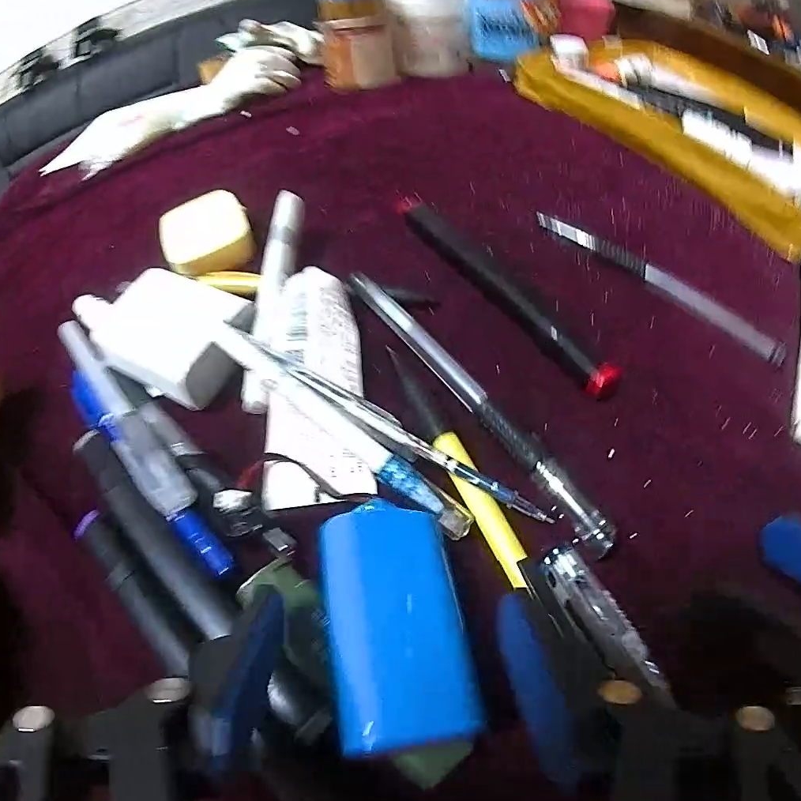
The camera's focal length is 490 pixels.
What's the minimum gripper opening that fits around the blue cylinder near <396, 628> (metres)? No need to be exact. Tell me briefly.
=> The blue cylinder near <396, 628> measures 0.03 m across.
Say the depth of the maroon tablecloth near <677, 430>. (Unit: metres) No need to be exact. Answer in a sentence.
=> The range from the camera to the maroon tablecloth near <677, 430> is 0.16 m.
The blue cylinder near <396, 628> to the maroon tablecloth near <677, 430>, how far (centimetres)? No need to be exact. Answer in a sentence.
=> The direct distance between the blue cylinder near <396, 628> and the maroon tablecloth near <677, 430> works out to 13 cm.
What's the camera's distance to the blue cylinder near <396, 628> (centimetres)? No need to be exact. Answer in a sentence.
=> The blue cylinder near <396, 628> appears at a camera distance of 11 cm.
